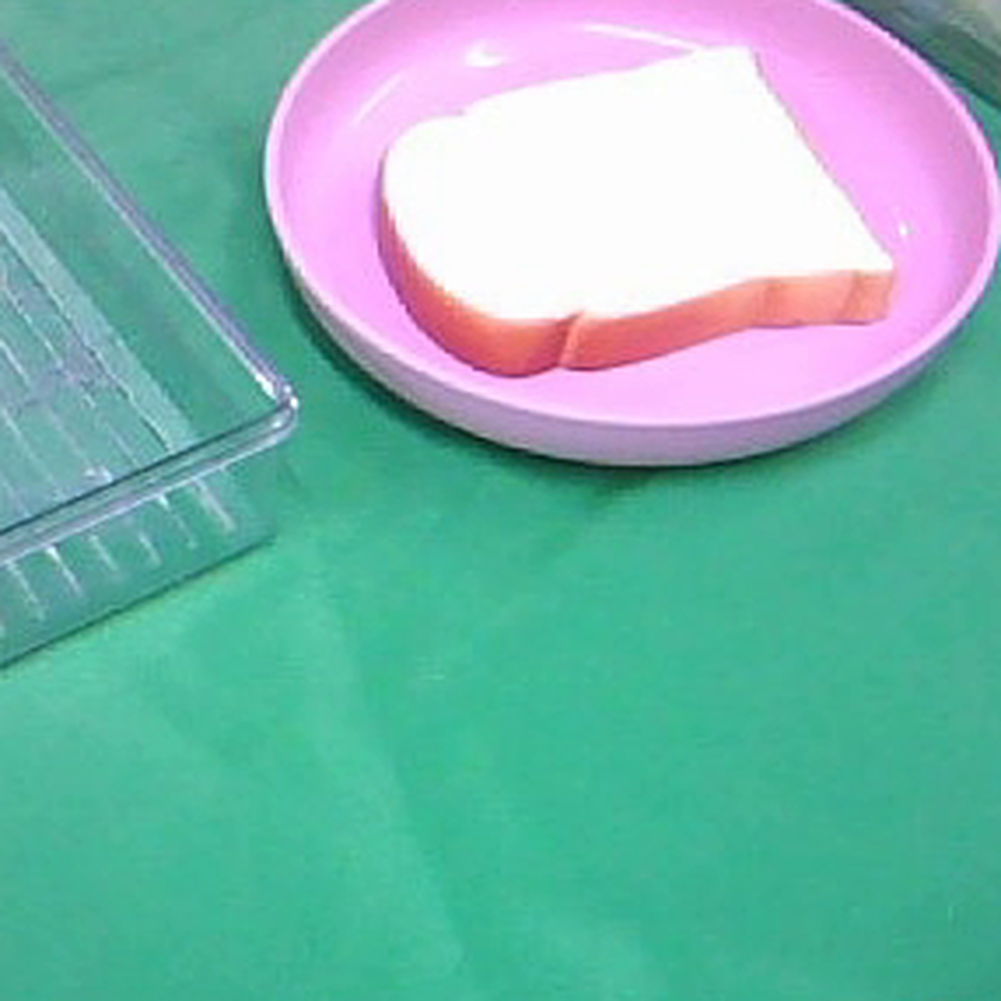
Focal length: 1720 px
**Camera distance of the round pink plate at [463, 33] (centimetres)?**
55.2 centimetres

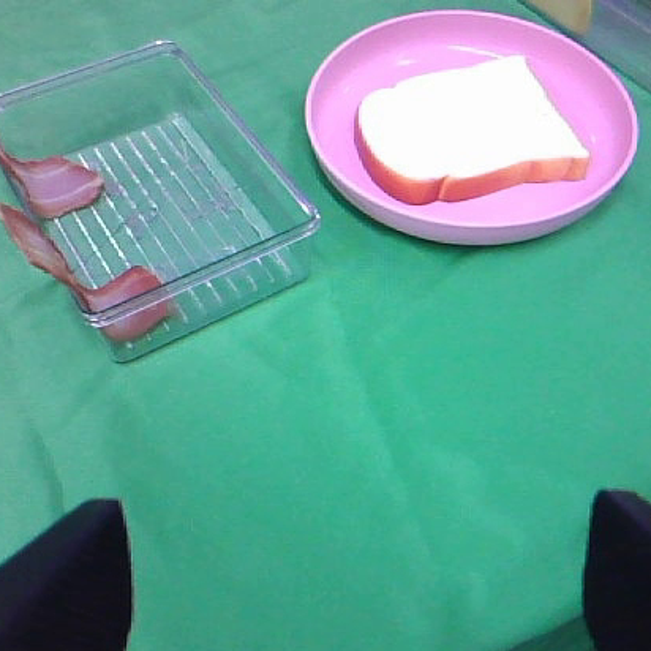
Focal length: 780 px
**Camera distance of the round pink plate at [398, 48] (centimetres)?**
55.3 centimetres

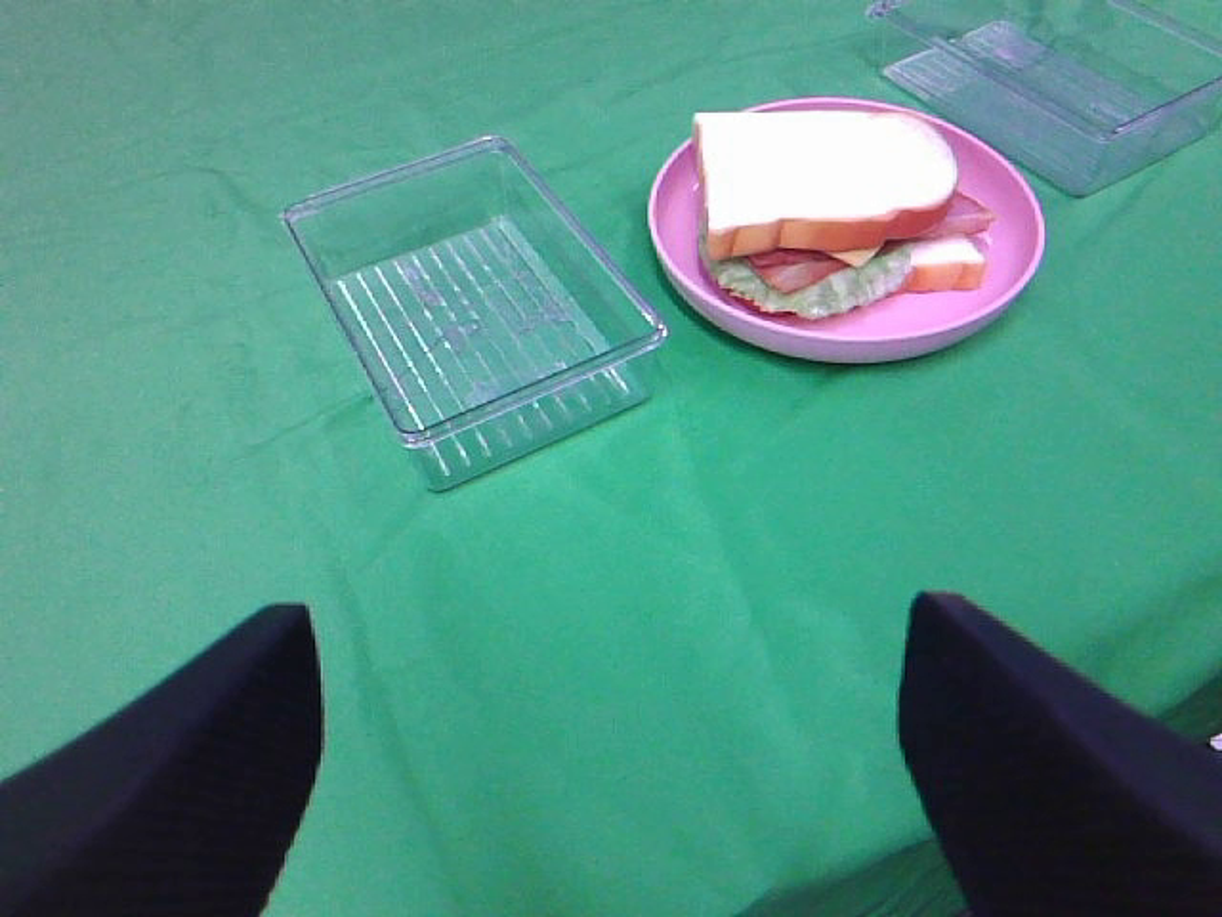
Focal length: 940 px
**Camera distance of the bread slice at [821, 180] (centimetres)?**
49.4 centimetres

